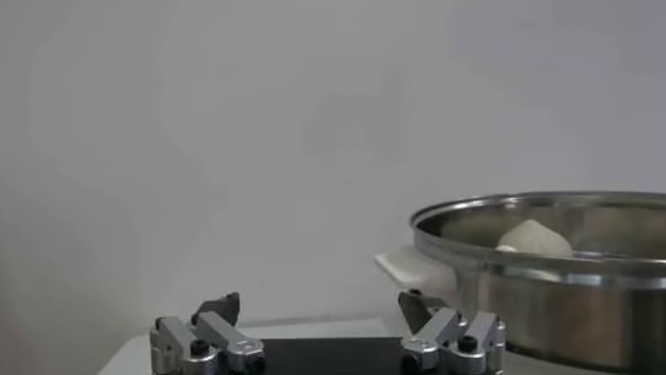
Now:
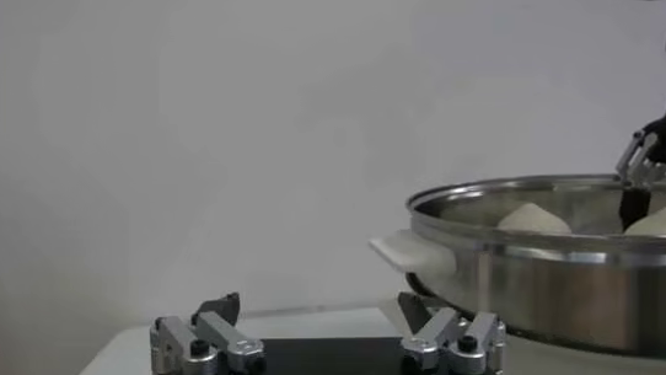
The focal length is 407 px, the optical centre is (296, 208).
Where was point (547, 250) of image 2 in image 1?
[545, 271]
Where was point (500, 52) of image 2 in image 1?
[504, 67]
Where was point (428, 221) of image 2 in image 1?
[430, 239]
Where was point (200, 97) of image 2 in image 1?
[209, 111]
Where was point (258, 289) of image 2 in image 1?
[260, 297]
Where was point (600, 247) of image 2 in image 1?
[595, 270]
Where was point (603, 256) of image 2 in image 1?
[599, 278]
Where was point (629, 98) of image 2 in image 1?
[632, 113]
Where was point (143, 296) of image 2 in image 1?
[151, 304]
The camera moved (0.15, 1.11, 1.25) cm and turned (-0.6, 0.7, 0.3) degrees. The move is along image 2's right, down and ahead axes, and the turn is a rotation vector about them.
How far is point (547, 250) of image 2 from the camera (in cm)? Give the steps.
In image 1: (545, 271)
Lens distortion: small
With the camera's turn undone = (545, 271) rotated by (0.6, -0.7, -0.3) degrees = (538, 265)
Shift in y = 265 - 250 = 15 px
Pixels from centre = 265 - 208 = 57 px
Depth = (focal length * move down - pixels from centre * move ahead) / shift = (407 * 1.11 - 57 * 1.25) / 15 = (451.77 - 71.25) / 15 = 380.52 / 15 = 25.4 cm
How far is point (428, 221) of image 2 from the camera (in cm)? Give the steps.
In image 1: (430, 239)
Lens distortion: small
With the camera's turn undone = (430, 239) rotated by (0.6, -0.7, -0.3) degrees = (425, 234)
Shift in y = 234 - 221 = 13 px
Pixels from centre = 234 - 208 = 26 px
Depth = (focal length * move down - pixels from centre * move ahead) / shift = (407 * 1.11 - 26 * 1.25) / 13 = (451.77 - 32.5) / 13 = 419.27 / 13 = 32.3 cm
